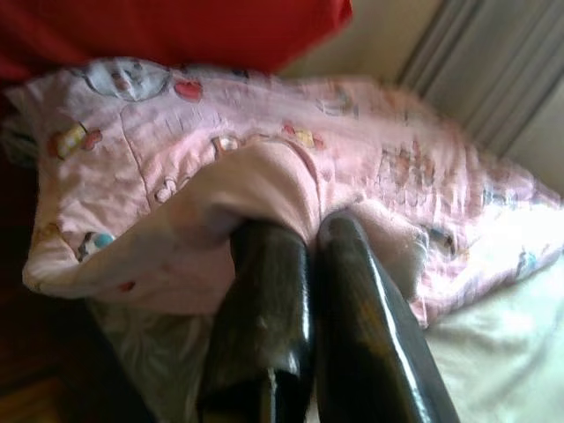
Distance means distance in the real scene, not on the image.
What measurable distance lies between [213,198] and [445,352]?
581 millimetres

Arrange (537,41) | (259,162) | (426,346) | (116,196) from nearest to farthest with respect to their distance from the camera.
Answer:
(426,346), (259,162), (116,196), (537,41)

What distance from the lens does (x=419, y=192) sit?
2.992 feet

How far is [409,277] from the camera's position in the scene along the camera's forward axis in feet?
0.346

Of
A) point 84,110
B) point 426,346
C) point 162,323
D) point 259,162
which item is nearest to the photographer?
point 426,346

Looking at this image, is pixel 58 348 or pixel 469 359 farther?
pixel 58 348

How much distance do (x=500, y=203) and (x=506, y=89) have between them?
0.672 meters

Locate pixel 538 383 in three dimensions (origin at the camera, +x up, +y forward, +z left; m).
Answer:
(-0.282, 0.565, -0.421)

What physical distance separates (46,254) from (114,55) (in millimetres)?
552

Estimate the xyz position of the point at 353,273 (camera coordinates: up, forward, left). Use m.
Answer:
(-0.012, 0.065, -0.014)

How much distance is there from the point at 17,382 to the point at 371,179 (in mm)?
925

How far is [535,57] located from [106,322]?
163.6 centimetres

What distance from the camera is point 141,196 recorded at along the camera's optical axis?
0.539 metres

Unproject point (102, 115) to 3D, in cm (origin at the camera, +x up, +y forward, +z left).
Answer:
(17.7, 65.2, 32.9)

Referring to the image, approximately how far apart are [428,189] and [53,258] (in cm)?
86.1

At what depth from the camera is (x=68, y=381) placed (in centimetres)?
78.7

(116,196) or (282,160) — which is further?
(116,196)

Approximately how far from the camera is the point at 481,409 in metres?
0.489

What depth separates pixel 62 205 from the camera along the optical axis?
501 mm

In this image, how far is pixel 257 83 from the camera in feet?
3.338

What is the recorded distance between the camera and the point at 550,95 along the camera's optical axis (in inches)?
51.66

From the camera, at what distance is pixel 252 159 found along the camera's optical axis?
0.301 feet
